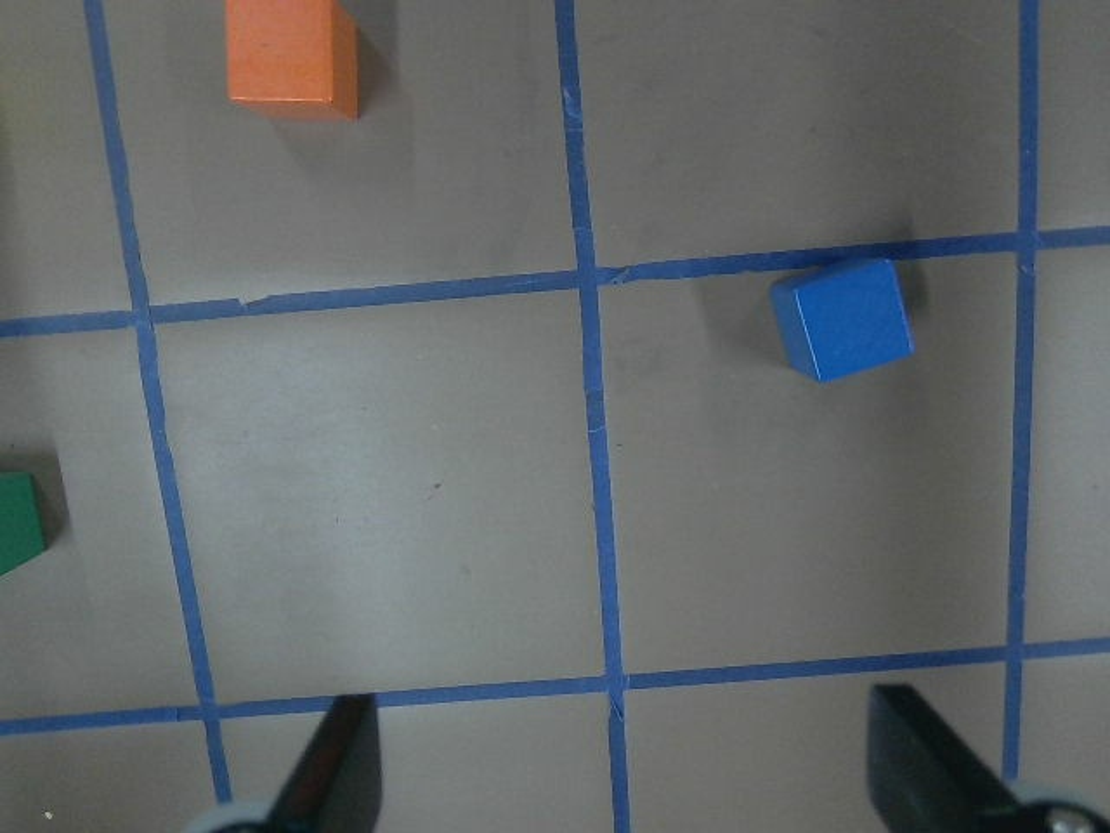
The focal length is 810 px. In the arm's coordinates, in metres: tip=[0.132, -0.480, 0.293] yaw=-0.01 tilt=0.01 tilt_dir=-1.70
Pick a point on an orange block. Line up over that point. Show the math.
Orange block: at (290, 47)
Where the gripper would land: (585, 460)
Gap right in the image ~ -0.131 m
Gap up in the image ~ 0.206 m
Image right, in the arm's axes = (cos(yaw), sin(yaw)) = (cos(-0.01), sin(-0.01)) = (1.000, -0.010)
Image up, in the arm's axes = (-sin(yaw), cos(yaw)) = (0.010, 1.000)
Move = gap right * image right + gap up * image up = -0.131 * (1.000, -0.010) + 0.206 * (0.010, 1.000) = (-0.129, 0.207) m
Target = tip + move = (0.132, -0.480) + (-0.129, 0.207) = (0.003, -0.273) m
Distance to move = sqrt((-0.129)**2 + 0.207**2) = 0.244 m
Lined up already (within 0.02 m)? 0.244 >= 0.02, so no
